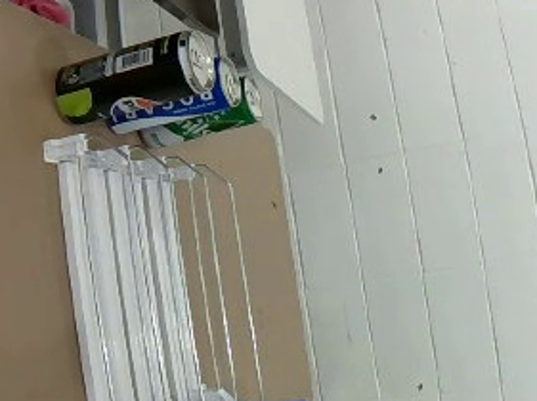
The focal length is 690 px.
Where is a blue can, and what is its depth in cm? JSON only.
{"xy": [130, 115], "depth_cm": 62.4}
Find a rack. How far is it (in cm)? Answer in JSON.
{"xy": [151, 220], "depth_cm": 71.5}
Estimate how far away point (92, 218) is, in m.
0.602
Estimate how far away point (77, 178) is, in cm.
58.4
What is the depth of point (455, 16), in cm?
211.8
